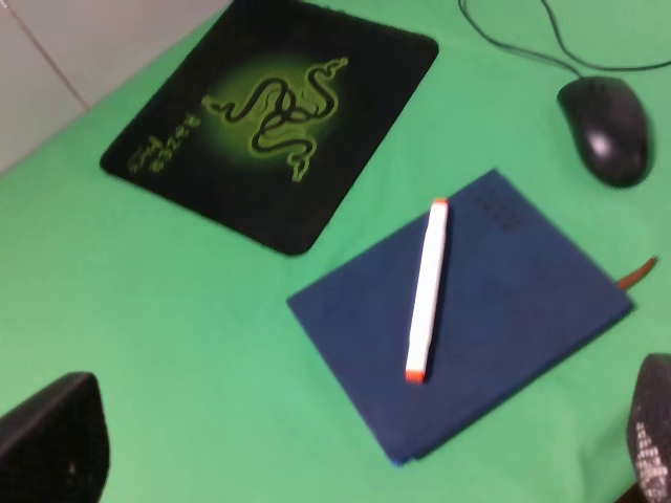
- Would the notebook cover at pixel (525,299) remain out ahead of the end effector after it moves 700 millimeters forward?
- No
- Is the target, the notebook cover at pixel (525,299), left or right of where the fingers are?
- The notebook cover at pixel (525,299)? right.
